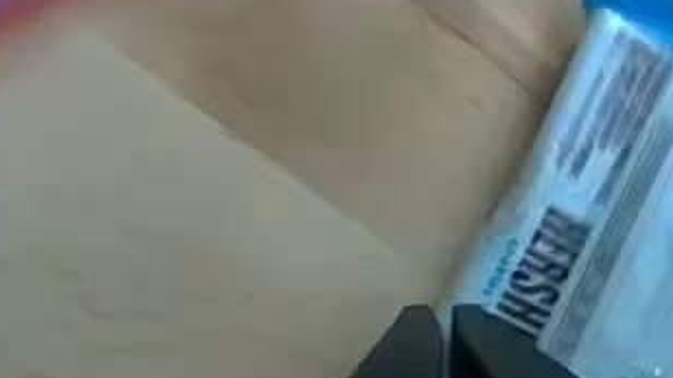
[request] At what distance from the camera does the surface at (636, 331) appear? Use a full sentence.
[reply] The surface at (636, 331) is at a depth of 4.5 inches.
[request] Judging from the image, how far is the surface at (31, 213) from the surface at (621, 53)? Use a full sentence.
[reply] The distance of the surface at (31, 213) from the surface at (621, 53) is about 3.7 inches.
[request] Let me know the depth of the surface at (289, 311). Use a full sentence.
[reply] The distance between the lens and the surface at (289, 311) is 4.4 inches.
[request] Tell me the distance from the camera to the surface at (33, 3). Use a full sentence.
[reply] The range from the camera to the surface at (33, 3) is 4.1 inches.
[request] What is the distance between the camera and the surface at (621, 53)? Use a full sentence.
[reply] Looking through the camera, the surface at (621, 53) is about 4.6 inches away.
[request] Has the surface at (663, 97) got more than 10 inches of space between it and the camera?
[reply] Nope.
